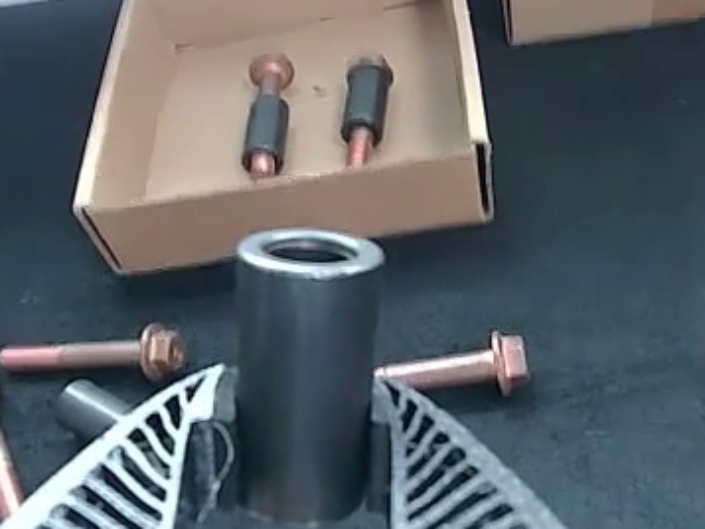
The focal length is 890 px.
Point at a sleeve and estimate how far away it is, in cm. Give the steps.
Position in the image: (307, 318)
Edge pixels: (310, 229), (310, 524)
Size in the image = 524 - 229 = 295 px
Actual size: about 4.2 cm
Depth = focal length * actual size / size in the image = 890 * 4.2 / 295 = 12.7 cm
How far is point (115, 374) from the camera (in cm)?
33.8
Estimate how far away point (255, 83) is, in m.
0.420
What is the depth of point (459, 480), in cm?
11.0
